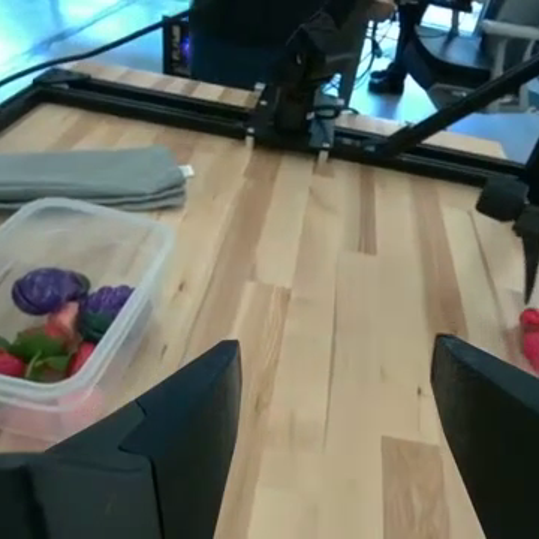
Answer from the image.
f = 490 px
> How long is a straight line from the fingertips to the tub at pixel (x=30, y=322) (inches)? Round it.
Looks like 13 inches.
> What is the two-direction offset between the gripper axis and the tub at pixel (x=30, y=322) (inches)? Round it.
It's 8 inches to the left and 4 inches down.
